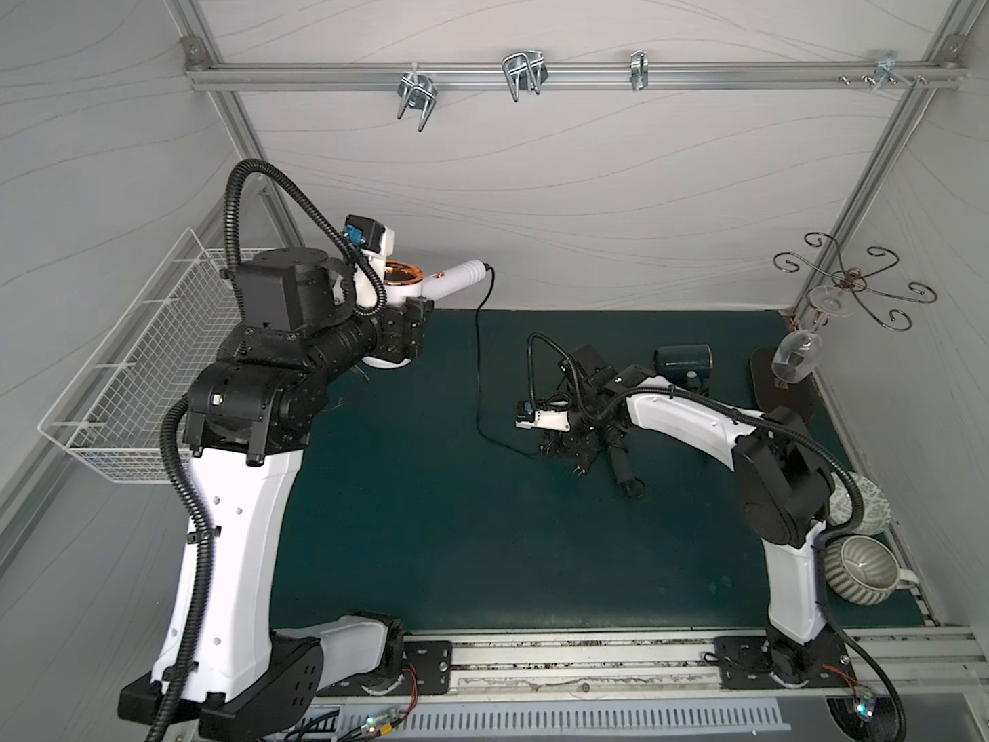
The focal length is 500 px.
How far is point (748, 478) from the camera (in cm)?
52.2
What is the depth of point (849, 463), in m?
0.98
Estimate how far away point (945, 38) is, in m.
0.79
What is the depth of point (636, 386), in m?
0.69
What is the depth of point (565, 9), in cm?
77.8
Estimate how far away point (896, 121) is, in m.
0.90
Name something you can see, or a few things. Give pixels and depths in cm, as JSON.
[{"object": "grey dryer black cord", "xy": [581, 471], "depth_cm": 95.5}, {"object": "green hair dryer", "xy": [699, 357], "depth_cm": 106.5}, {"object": "grey hair dryer", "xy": [615, 430], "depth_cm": 97.7}, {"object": "white slotted cable duct", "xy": [414, 719], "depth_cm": 71.0}, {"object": "aluminium top rail", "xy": [950, 75], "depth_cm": 80.4}, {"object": "black ornate jewelry stand", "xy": [845, 293], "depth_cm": 85.2}]
